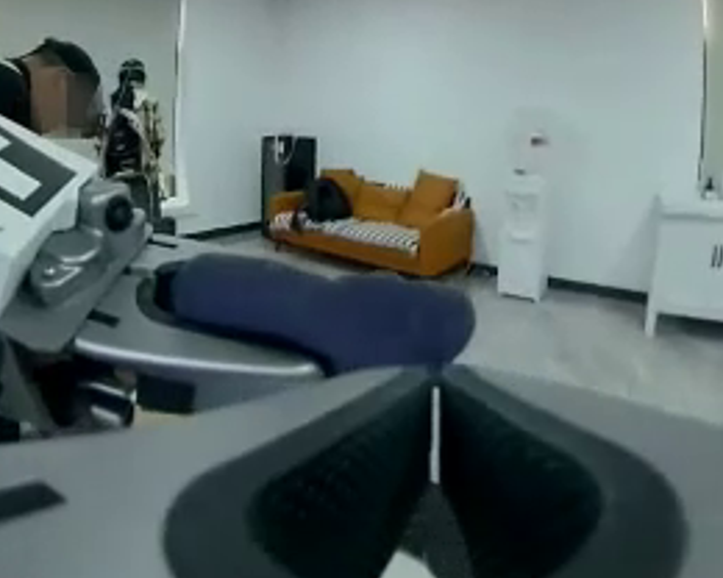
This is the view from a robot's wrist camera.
Pixel column 171, row 29 is less than 2 m from camera, true? Yes or no? no
How much larger is the depth of pixel column 354, row 237 than that of pixel column 551, row 215, in metres? approximately 0.42 m
What depth would a depth sensor at the camera report for pixel column 515, row 29, in metres? approximately 2.48 m
Give me the depth of pixel column 260, row 284. (Unit: metres) approximately 0.19 m
Has pixel column 321, row 62 got more than 1.7 m of space between it and the camera? Yes or no? yes
Estimate how far pixel column 260, row 284 lies from pixel column 668, row 382 in the physical scene. (Unit: metres) approximately 2.22 m
How far away does pixel column 668, row 382 sit from the point where this was shot, in metres? approximately 1.76 m
